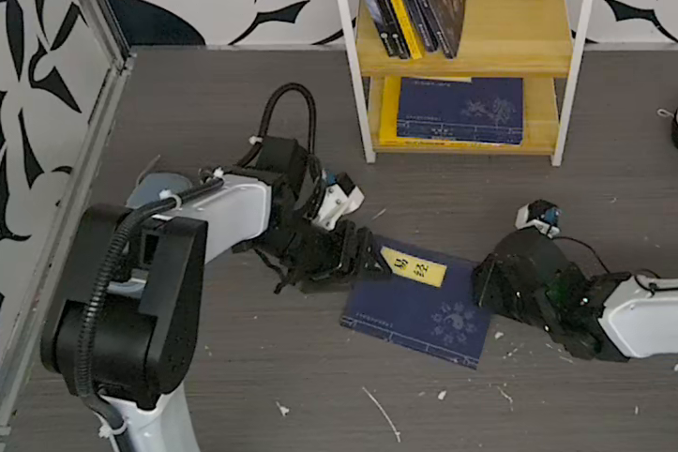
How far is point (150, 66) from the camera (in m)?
1.267
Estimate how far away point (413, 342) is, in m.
0.903
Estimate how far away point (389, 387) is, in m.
0.870
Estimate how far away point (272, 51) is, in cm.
122.8
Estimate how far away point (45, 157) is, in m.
1.044
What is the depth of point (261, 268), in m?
0.802
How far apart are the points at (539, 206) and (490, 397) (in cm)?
23.9
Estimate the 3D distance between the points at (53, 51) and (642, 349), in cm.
94.3
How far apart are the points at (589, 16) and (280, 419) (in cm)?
60.6
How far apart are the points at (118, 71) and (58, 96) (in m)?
0.164
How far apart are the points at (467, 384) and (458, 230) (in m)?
0.216
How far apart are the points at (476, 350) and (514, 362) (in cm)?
5.1
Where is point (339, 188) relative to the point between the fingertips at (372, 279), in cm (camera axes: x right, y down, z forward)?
-4.3, -12.2, -1.3
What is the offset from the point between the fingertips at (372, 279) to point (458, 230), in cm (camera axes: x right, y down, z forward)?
11.5, -5.3, 8.0
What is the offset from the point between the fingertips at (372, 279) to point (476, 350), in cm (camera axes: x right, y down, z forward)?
13.3, 8.0, -3.9
